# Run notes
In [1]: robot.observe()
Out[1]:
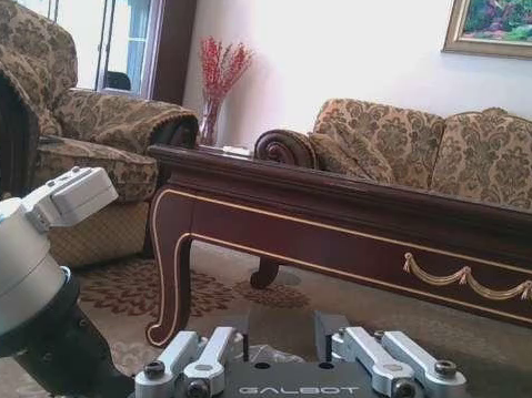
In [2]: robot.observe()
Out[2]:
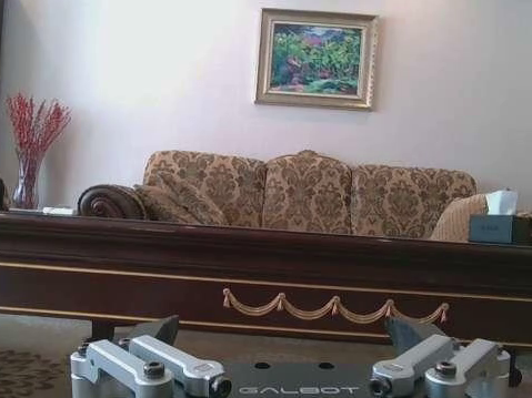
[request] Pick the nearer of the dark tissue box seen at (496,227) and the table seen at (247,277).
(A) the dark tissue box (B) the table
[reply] B
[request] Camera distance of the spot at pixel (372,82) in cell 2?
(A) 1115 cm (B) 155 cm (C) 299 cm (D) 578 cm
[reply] C
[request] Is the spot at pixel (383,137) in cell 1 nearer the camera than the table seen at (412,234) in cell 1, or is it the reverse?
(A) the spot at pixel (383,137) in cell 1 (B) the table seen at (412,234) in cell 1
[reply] B
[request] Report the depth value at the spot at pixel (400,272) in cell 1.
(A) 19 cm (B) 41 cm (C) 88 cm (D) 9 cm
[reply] C
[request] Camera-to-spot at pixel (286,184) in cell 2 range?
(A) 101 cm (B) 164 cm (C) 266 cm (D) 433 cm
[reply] C
